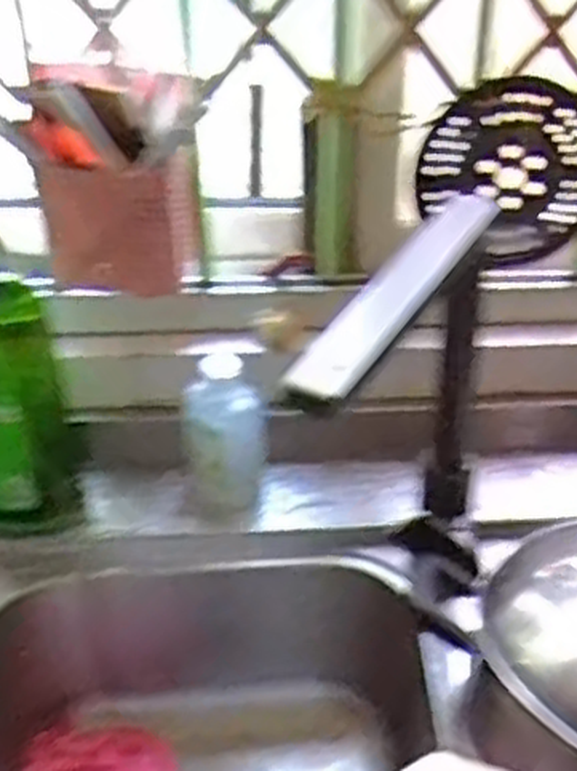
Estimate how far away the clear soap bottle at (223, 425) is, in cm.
84.7
